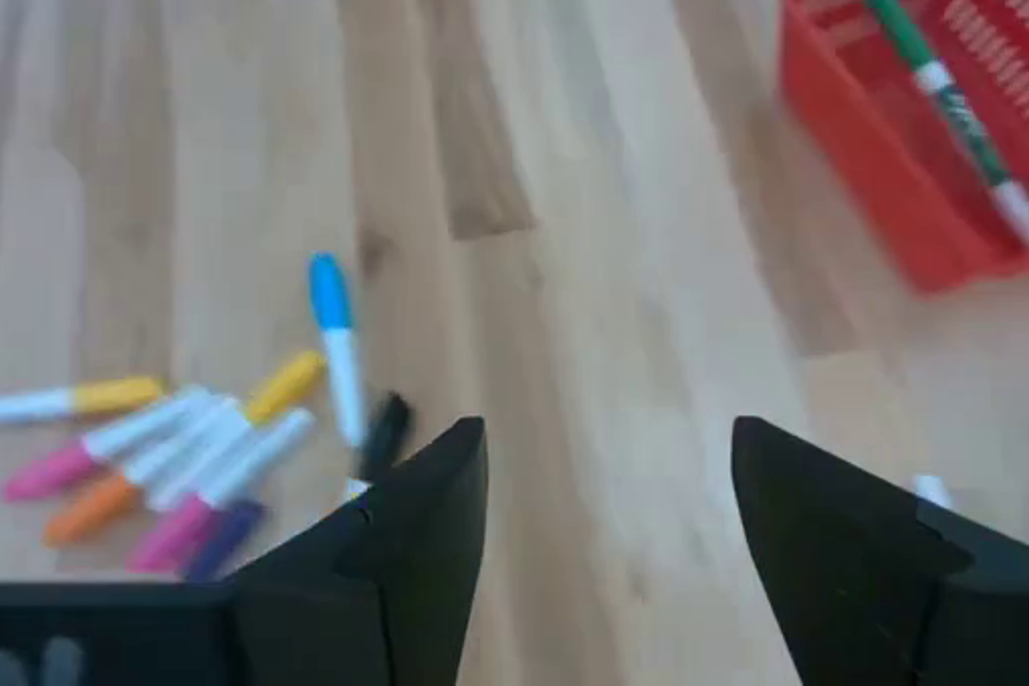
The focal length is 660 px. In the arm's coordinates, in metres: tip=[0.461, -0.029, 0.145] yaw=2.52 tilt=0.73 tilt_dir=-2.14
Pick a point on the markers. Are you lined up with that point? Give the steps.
Markers: at (182, 454)
Spot straight below the gripper: (591, 519)
Gap right in the picture ≈ -0.166 m
Gap up in the picture ≈ 0.025 m
Picture right, in the arm's axes = (cos(yaw), sin(yaw)) = (cos(2.52), sin(2.52)) = (-0.813, 0.582)
Picture up, in the arm's axes = (-sin(yaw), cos(yaw)) = (-0.582, -0.813)
Move = gap right * picture right + gap up * picture up = -0.166 * (-0.813, 0.582) + 0.025 * (-0.582, -0.813) = (0.120, -0.117) m
Goal = tip + move = (0.461, -0.029) + (0.120, -0.117) = (0.581, -0.146) m
Length of the move = sqrt(0.120^2 + (-0.117)^2) = 0.168 m
Lined up (within 0.02 m)? 0.168 >= 0.02, so no
